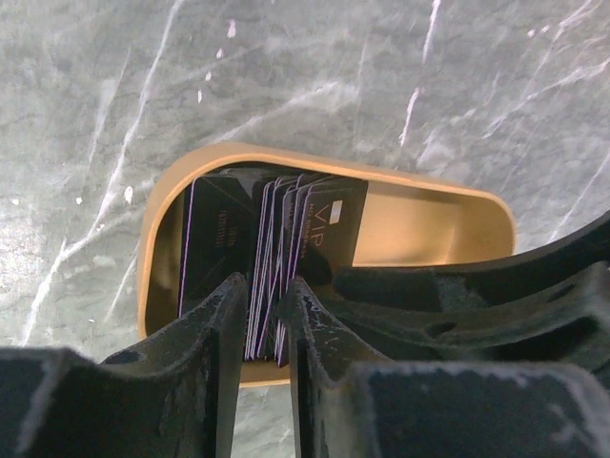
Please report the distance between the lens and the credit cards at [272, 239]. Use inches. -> 6.9 inches
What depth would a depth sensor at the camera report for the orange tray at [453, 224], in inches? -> 10.0 inches
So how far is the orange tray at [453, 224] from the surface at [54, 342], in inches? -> 8.8 inches
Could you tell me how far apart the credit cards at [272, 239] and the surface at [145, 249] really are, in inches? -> 2.0 inches
